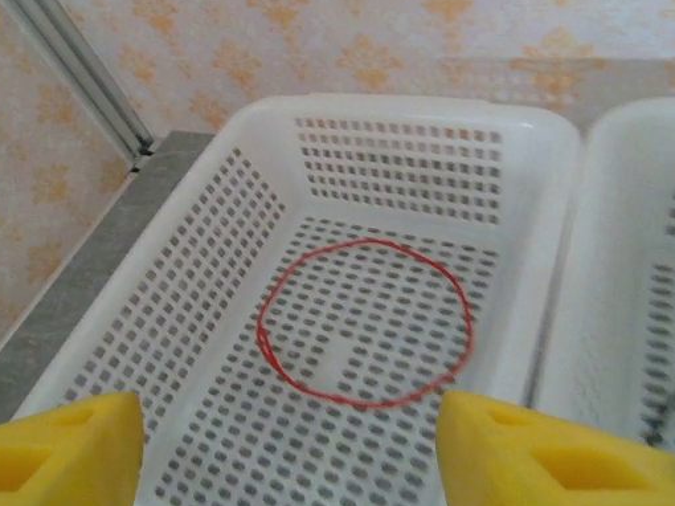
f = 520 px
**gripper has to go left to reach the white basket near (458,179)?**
No.

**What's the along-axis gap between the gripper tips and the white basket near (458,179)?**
287 mm.

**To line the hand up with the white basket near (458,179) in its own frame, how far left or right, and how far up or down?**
Right: 125 mm, down: 67 mm.

